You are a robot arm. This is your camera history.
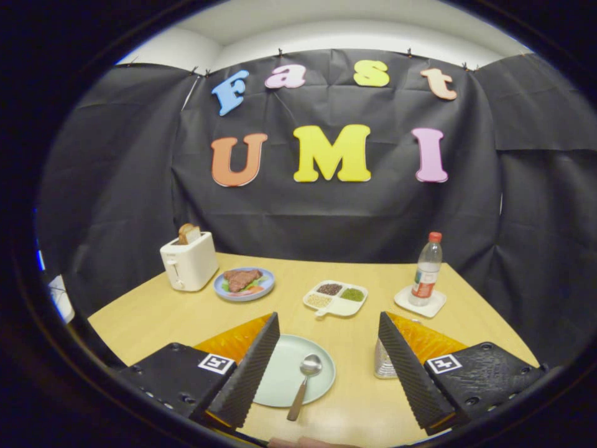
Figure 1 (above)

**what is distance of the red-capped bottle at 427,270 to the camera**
15.5 in

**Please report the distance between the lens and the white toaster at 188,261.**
21.0 in

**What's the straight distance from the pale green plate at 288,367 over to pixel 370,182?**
33.0 in

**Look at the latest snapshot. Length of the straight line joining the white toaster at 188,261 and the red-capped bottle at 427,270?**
25.9 in

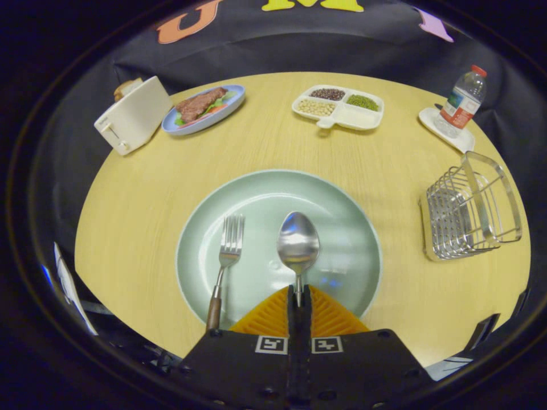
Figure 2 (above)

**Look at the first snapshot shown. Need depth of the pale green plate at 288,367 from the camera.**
10.4 in

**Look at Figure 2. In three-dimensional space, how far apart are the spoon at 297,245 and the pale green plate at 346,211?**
2.4 in

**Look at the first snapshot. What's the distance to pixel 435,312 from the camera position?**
14.3 in

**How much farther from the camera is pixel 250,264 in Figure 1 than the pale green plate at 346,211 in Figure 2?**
24.3 in

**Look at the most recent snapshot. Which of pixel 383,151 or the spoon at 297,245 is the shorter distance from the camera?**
the spoon at 297,245

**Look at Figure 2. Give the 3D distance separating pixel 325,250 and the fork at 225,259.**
3.9 in

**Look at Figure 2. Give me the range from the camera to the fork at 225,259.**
6.9 in

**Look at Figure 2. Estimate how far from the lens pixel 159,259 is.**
7.7 in

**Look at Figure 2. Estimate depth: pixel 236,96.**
13.2 in

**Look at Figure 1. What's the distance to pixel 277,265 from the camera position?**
30.7 in

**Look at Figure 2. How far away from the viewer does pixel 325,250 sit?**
6.6 in

